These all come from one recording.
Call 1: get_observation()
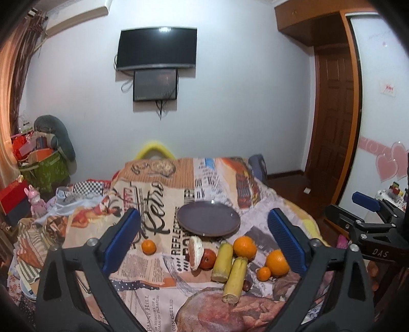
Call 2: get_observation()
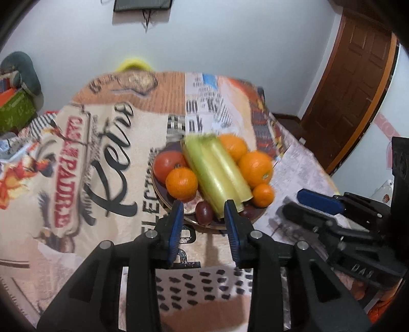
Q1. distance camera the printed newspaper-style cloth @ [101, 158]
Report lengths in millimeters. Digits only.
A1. 218

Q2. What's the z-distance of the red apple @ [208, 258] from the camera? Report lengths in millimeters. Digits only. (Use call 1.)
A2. 298

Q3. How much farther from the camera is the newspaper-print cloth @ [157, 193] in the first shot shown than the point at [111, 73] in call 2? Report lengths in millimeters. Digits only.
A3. 178

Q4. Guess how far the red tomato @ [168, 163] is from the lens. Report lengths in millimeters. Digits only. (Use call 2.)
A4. 194

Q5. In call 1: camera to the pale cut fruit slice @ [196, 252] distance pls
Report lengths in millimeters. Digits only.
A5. 287

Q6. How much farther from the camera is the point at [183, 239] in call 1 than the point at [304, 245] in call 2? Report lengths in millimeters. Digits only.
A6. 323

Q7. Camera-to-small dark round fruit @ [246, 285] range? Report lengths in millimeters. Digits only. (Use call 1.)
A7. 242

